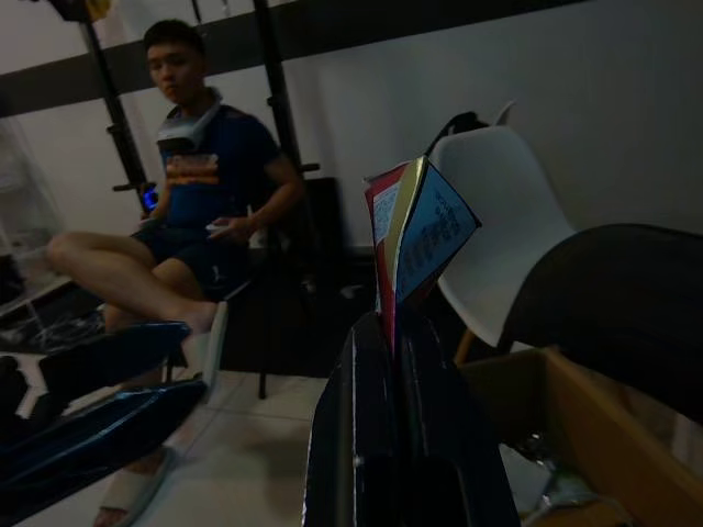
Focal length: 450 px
* **camera depth of pixel (560,473):** 19.6 inches
* **range to pixel (472,336):** 45.8 inches
* **measured distance pixel (657,500) to pixel (560,473):** 4.2 inches
* **pixel (575,423) compared to pixel (464,293), nearer:** pixel (575,423)
* **pixel (657,500) camera distance:** 15.9 inches
